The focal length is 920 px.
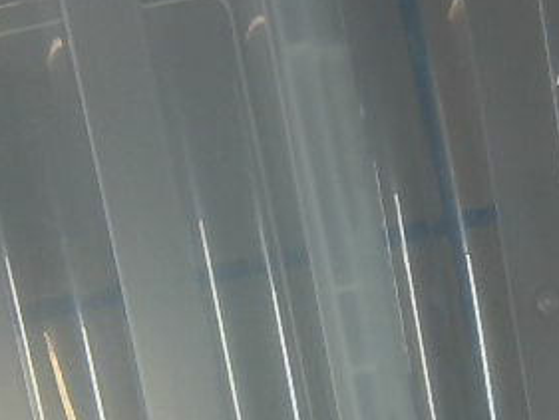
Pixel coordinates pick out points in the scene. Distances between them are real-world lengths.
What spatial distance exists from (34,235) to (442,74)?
0.220 metres

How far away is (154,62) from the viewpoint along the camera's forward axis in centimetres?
47.6

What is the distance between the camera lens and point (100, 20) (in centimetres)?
47.8

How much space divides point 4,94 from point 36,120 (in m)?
0.020

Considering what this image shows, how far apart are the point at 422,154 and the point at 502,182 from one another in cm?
4.3

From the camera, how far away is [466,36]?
1.519 feet

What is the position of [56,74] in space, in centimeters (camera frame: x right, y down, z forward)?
(-10.8, -6.6, 48.1)

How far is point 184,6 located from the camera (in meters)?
0.474

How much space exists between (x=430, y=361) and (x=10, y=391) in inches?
8.46

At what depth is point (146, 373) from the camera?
0.481 metres

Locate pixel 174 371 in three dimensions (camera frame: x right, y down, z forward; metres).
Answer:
(-0.054, 0.083, 0.480)

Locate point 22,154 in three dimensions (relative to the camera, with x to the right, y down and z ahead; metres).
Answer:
(-0.125, -0.027, 0.484)

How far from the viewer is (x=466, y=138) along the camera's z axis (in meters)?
0.464

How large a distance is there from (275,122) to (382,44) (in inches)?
2.62

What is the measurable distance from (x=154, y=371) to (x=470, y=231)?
0.177 metres

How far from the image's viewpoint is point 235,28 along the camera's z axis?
18.57 inches

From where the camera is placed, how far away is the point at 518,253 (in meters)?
0.462

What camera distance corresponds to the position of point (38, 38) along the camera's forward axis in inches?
18.97
